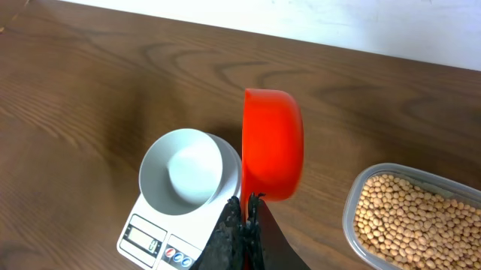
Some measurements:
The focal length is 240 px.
[INFO] jaw tips to the red scoop seen at (272, 146) forward along the approach axis: 2 centimetres
[INFO] jaw tips to the beans seen at (406, 218) forward along the approach axis: 14 centimetres
[INFO] gripper lateral delta to the beans seen at (406, 218): right by 19 centimetres
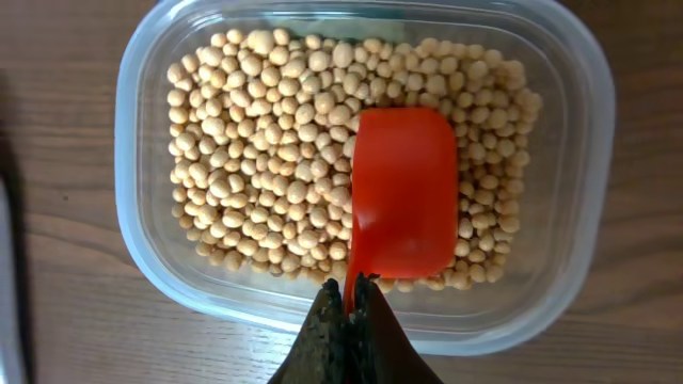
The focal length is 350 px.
[INFO] jaw tips to the tub seen at (140, 213) forward along the approach axis: 4 centimetres
[INFO] jaw tips to the beans seen at (256, 160) forward along the approach axis: 5 centimetres
[INFO] gripper lateral delta to the tub seen at (140, 213): left by 8 centimetres
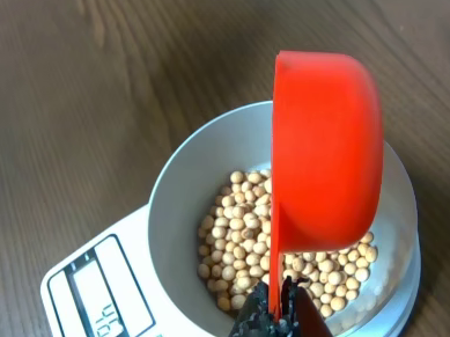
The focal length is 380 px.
[INFO] jaw tips to the beans seen at (242, 253) forward along the approach axis: 9 centimetres
[INFO] jaw tips to the scoop seen at (329, 154) forward along the approach axis: 2 centimetres
[INFO] gripper lateral delta to the bowl seen at (172, 206): left by 5 centimetres
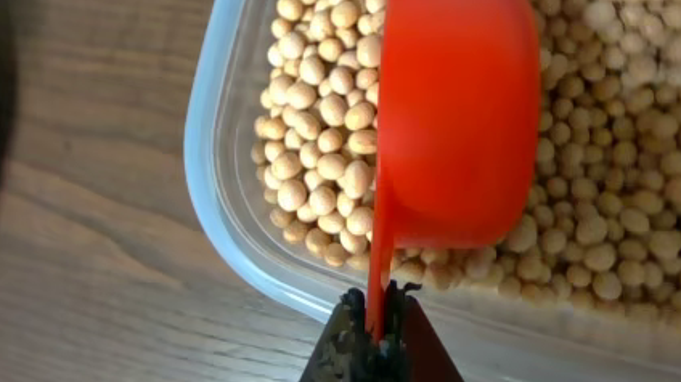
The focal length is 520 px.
[INFO] jaw tips to the beans seen at (659, 113) forward along the approach axis: 5 centimetres
[INFO] jaw tips to the red scoop seen at (456, 113) forward along the approach axis: 2 centimetres
[INFO] gripper lateral delta to the beans seen at (659, 113): right by 7 centimetres
